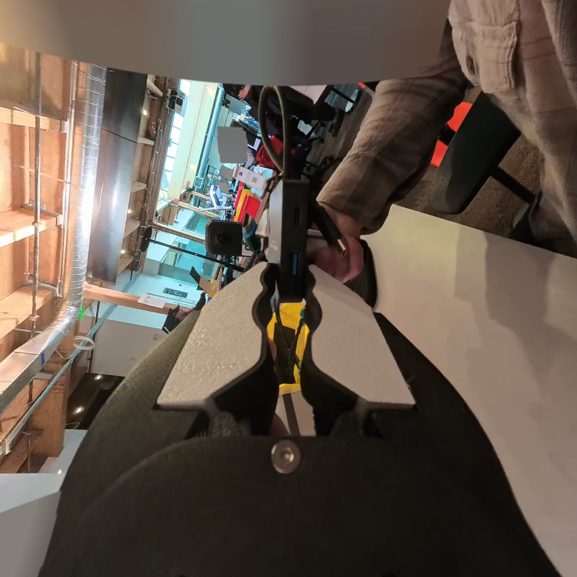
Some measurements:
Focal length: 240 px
the loose plug at (335, 242) distance to camera (centimetres):
12.3
the switch at (291, 237) distance to camera (centimetres):
11.5
the surface at (511, 157) distance to camera (centimetres):
102.8
